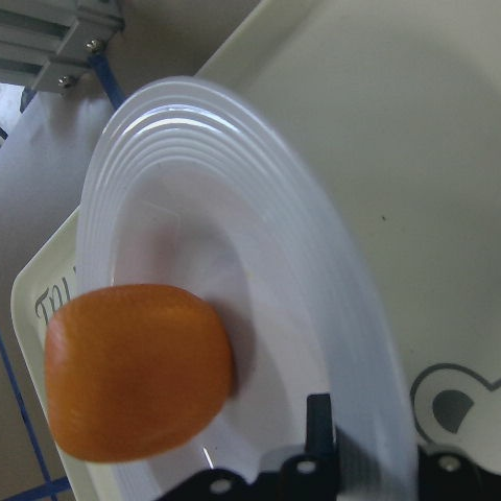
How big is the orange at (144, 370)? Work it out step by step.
Physical size ~ 9.0 cm
Opposite edges: (45, 379), (232, 364)
Apparent size = sqrt((232 - 45)**2 + (379 - 364)**2) = 188 px
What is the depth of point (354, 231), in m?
0.19
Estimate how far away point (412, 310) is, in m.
0.18
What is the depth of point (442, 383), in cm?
18.0
